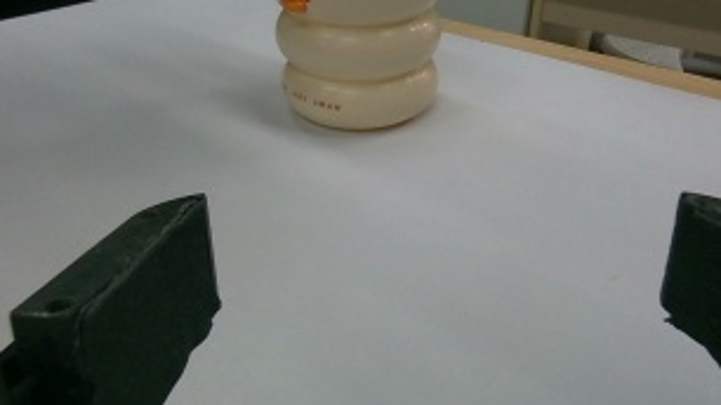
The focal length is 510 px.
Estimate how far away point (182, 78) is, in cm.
38.7
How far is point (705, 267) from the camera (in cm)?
8.5
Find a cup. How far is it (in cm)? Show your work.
Location: (359, 22)
Opposite edges: (276, 32), (439, 32)
Size in pixels = 439 - 276 = 163 px
True size ≈ 9.6 cm
Distance from the camera = focal length * true size / size in pixels = 510 * 9.6 / 163 = 30.0 cm
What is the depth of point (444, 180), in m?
0.28
